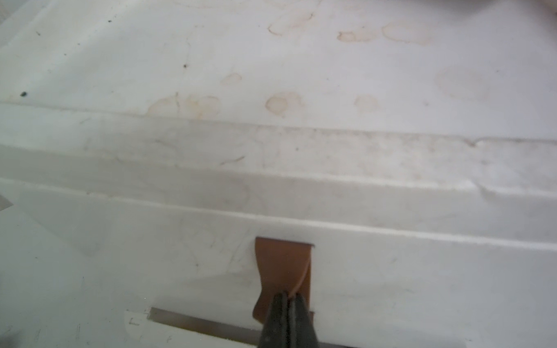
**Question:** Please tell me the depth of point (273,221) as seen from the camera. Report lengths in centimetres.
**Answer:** Estimated at 8.8 centimetres.

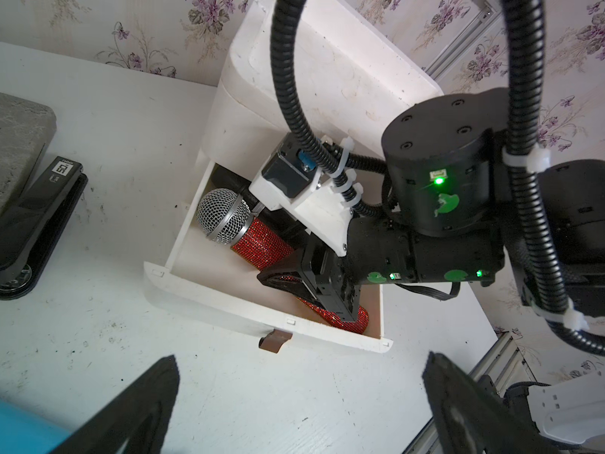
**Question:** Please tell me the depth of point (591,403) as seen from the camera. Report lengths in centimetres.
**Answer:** Estimated at 33.7 centimetres.

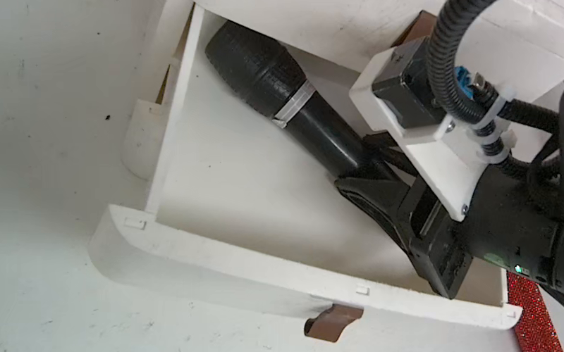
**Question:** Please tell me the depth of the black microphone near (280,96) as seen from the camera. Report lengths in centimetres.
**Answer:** Estimated at 28.5 centimetres.

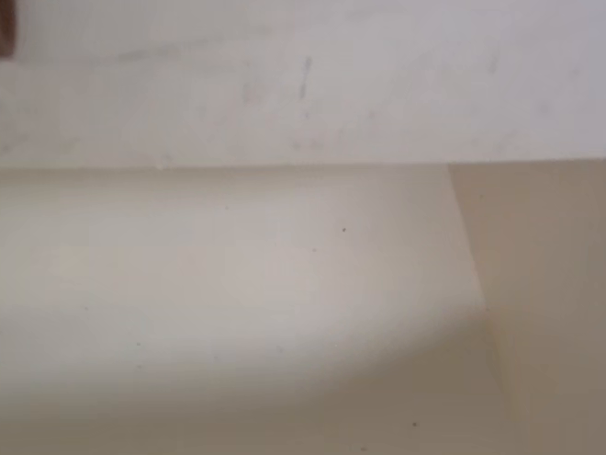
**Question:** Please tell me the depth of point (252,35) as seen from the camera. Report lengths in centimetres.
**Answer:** Estimated at 9.4 centimetres.

